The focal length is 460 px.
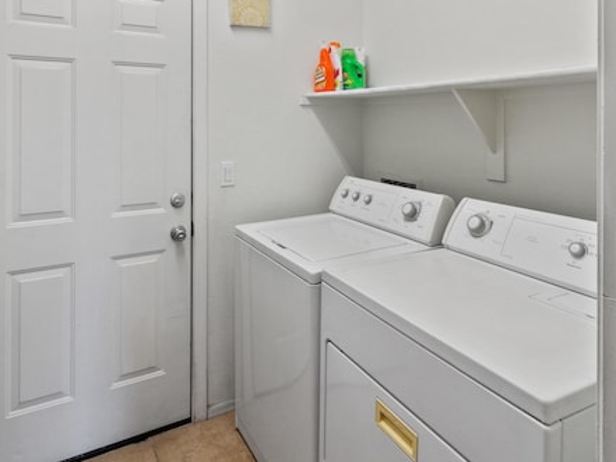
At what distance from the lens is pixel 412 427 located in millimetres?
1040

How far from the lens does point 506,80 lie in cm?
139

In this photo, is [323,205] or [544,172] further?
[323,205]

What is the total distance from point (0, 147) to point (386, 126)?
1.68 m

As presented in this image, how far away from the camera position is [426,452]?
3.30ft

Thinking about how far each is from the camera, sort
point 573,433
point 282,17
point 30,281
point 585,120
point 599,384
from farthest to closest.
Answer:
point 282,17, point 30,281, point 585,120, point 573,433, point 599,384

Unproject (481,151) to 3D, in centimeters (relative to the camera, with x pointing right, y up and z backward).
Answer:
(69, 32, -182)

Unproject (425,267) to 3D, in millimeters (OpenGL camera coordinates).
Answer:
(363, -111, -1436)

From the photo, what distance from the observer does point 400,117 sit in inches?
87.6

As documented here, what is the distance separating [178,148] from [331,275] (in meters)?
1.06

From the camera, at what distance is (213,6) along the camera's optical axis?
2014mm

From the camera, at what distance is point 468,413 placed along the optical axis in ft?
2.94

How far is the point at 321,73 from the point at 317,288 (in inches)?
49.3

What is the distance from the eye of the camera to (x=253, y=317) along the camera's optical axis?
188 centimetres

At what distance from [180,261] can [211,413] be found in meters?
0.76

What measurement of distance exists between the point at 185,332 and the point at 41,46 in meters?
1.32

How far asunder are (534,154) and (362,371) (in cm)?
101

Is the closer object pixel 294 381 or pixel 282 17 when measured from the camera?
pixel 294 381

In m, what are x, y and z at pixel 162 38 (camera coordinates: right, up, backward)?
(-0.62, 0.82, -1.92)

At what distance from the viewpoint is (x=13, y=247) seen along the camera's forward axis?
1765mm

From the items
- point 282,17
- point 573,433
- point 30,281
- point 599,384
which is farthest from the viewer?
point 282,17

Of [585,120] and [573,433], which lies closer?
[573,433]

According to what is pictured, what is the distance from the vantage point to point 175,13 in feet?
6.35
